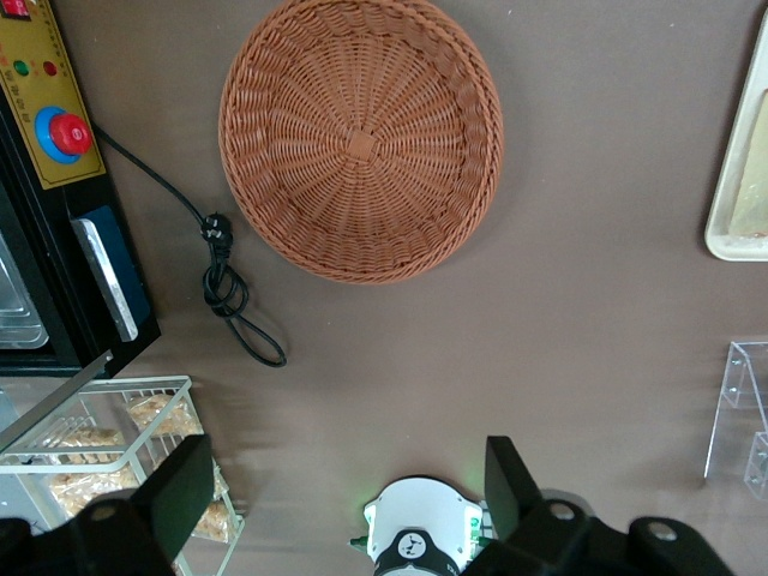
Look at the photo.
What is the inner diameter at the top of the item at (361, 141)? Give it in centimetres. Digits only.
27.4

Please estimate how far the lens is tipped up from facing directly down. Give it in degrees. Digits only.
26

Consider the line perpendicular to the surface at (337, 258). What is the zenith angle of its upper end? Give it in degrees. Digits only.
58

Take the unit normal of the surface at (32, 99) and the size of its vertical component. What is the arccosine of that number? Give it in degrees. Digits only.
90

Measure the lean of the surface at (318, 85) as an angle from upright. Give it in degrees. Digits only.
86

